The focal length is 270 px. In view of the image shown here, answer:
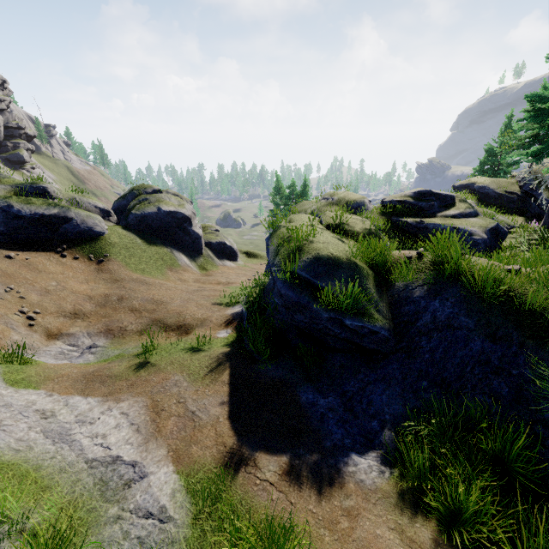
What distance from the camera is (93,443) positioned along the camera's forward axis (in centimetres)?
535

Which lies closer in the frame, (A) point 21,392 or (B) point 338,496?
(B) point 338,496

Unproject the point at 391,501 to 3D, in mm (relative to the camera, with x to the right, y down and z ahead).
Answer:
(1816, 3519, 4258)

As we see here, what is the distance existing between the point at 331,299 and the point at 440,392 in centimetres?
275

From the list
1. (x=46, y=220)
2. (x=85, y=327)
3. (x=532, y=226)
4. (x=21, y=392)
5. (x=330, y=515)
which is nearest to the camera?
(x=330, y=515)

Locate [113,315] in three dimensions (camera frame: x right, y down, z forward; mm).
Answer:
(-6972, 1766, 11898)

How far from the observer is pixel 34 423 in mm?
5508

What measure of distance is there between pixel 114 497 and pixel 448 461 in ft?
18.0

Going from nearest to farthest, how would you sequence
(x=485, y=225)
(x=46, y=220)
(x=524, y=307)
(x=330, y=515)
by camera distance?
(x=330, y=515), (x=524, y=307), (x=485, y=225), (x=46, y=220)

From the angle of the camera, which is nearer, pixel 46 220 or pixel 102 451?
pixel 102 451

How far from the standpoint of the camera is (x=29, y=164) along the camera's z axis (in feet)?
177

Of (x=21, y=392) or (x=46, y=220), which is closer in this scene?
(x=21, y=392)

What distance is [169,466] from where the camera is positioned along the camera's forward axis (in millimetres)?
4855

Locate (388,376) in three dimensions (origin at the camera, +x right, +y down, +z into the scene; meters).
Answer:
(2.54, 2.27, 6.12)

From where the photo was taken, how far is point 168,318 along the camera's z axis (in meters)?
11.5

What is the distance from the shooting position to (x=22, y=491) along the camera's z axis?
414cm

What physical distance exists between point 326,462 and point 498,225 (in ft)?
45.1

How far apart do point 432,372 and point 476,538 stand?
8.49 ft

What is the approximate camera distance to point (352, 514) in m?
4.11

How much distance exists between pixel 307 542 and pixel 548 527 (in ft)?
10.6

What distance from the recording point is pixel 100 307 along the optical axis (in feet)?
40.0

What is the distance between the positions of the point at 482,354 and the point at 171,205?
2083 centimetres

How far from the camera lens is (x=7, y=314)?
31.2ft
